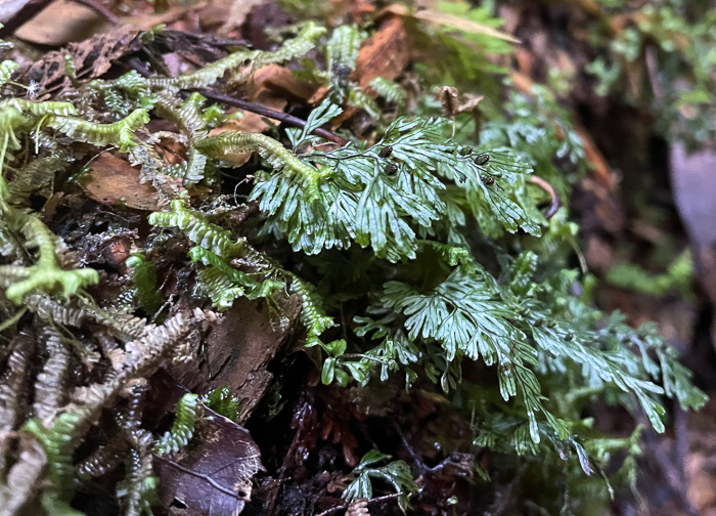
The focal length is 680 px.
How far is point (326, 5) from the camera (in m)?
0.15
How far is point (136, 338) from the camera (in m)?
0.10
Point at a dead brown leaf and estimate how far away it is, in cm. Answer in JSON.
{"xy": [239, 352], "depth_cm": 10.8}
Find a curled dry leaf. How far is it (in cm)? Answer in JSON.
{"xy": [119, 184], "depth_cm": 11.2}
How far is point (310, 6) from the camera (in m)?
0.15
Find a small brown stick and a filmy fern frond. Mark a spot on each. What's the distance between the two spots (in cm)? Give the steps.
Small brown stick: pixel (269, 114), depth ≈ 12.3 cm
Filmy fern frond: pixel (390, 192), depth ≈ 10.5 cm
Difference across the image ≈ 2.6 cm
Depth difference = 12.3 - 10.5 = 1.8 cm
Total distance = √(difference across the image² + depth difference²) = √(2.6² + 1.8²) = 3.2 cm
